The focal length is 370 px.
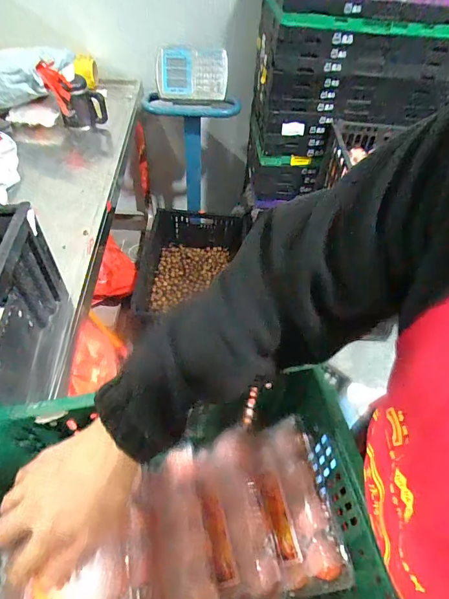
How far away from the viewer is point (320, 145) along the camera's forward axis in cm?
133.9

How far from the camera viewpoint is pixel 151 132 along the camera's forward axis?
4.669 ft

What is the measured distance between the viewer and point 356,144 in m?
1.285

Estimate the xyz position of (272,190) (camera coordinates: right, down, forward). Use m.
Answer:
(0.194, -0.438, 1.488)

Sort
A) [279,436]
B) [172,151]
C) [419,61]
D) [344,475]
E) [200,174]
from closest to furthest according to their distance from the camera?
[344,475], [279,436], [419,61], [172,151], [200,174]

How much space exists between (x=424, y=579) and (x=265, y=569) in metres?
0.245

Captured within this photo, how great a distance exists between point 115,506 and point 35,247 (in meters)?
0.431

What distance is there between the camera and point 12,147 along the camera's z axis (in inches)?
39.51

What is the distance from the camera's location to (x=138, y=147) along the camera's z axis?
154.4 cm

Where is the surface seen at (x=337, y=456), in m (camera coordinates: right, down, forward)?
(0.129, 0.179, 0.423)

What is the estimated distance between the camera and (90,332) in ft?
3.431

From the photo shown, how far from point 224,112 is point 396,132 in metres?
0.613

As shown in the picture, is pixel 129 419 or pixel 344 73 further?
pixel 344 73

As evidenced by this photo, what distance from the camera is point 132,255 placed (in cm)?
194.4

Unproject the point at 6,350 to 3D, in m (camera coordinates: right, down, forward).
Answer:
(-0.333, 0.077, 0.564)

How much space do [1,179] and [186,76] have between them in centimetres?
68.5

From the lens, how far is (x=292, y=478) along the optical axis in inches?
19.71

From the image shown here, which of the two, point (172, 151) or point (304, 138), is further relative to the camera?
point (172, 151)

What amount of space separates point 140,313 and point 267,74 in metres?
0.925

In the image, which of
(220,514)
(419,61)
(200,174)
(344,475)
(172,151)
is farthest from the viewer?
(200,174)

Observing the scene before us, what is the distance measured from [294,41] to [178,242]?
855 millimetres

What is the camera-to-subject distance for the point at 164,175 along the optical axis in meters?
1.732
